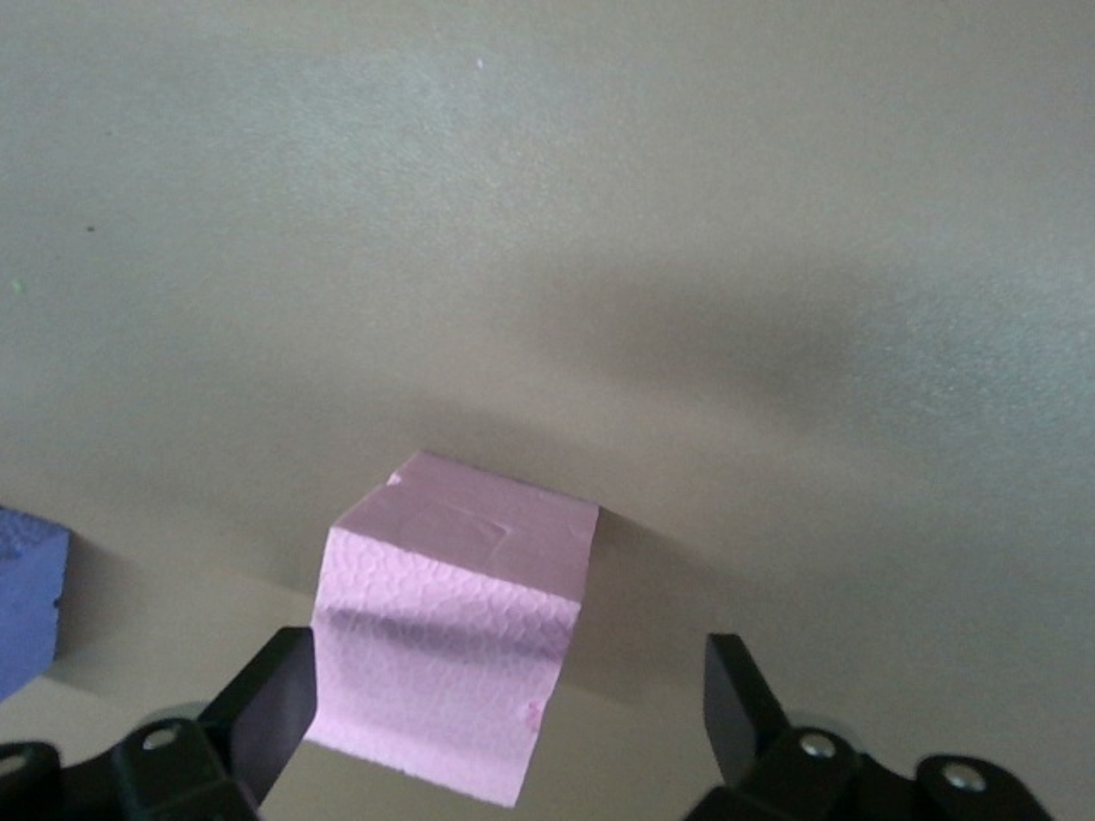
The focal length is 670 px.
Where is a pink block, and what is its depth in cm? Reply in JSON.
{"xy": [454, 568], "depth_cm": 14.7}
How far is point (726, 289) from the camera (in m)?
0.184
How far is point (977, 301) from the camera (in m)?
0.177
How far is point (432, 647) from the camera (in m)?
0.152
